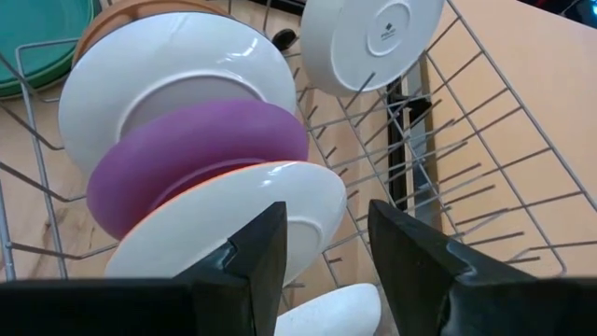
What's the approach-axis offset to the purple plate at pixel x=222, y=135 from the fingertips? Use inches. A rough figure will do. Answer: About 4 inches, forward only.
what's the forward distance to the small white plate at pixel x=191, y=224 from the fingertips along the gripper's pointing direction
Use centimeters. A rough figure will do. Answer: 6 centimeters in the pointing direction.
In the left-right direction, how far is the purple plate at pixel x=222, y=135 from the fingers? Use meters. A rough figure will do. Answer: Roughly 0.06 meters to the left.
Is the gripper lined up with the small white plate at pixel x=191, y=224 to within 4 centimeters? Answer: nope
